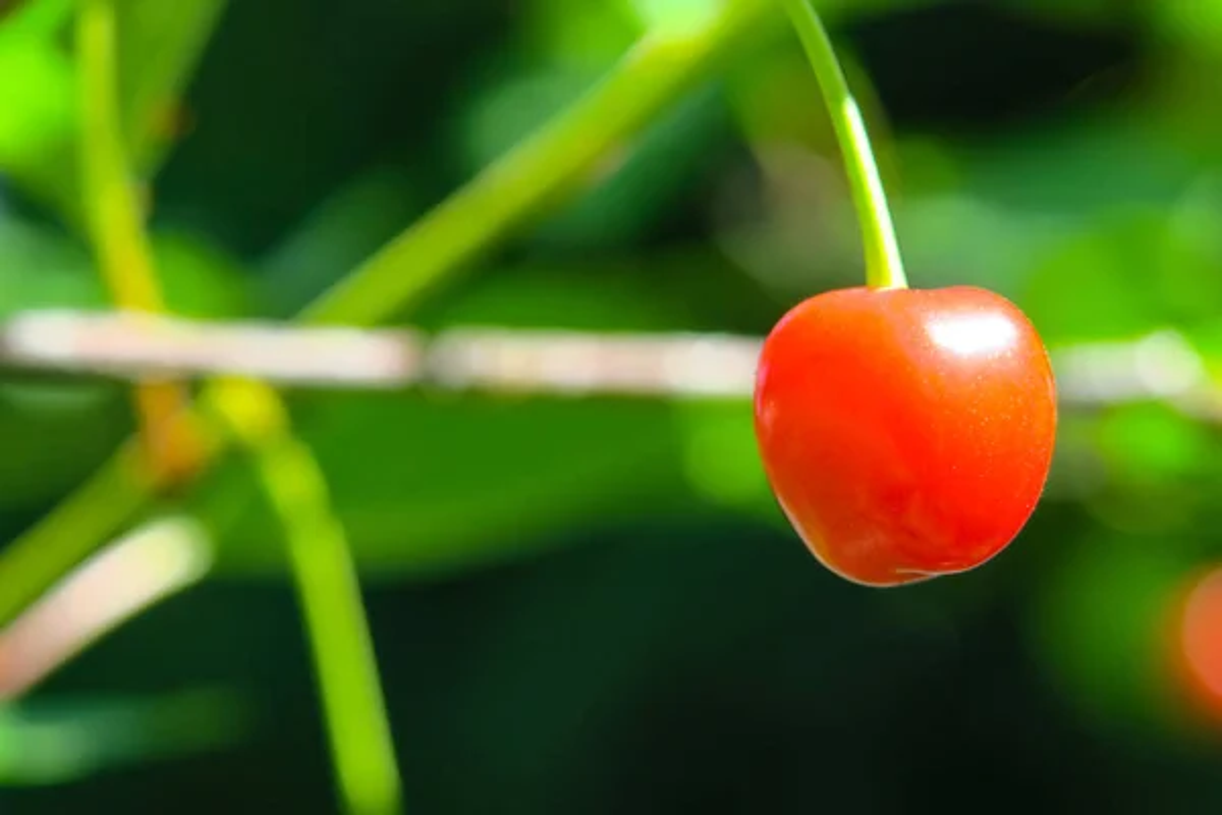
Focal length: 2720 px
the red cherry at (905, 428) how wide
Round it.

2 centimetres

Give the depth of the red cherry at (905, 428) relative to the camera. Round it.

18 centimetres

